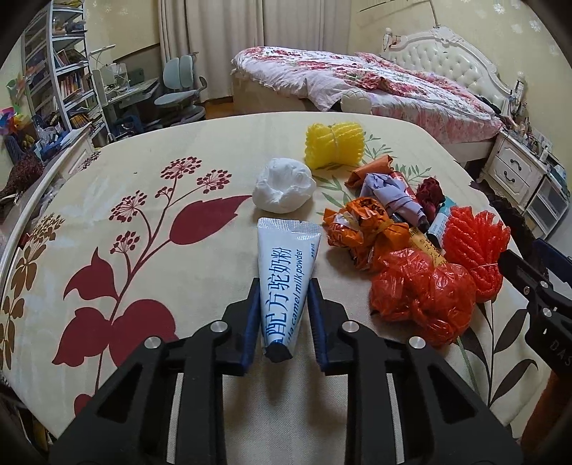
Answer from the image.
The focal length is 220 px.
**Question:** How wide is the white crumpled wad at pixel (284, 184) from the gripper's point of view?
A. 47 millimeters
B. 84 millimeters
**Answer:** A. 47 millimeters

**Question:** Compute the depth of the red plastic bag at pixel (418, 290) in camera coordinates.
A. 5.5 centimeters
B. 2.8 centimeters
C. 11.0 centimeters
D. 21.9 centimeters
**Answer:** C. 11.0 centimeters

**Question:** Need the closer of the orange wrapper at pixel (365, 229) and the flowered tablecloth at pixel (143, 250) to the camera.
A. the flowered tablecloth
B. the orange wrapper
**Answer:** B. the orange wrapper

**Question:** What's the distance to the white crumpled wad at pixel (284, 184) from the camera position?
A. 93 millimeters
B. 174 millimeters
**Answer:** B. 174 millimeters

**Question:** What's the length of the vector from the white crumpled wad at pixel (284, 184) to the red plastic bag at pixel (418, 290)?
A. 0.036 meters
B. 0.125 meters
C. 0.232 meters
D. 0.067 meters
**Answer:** B. 0.125 meters

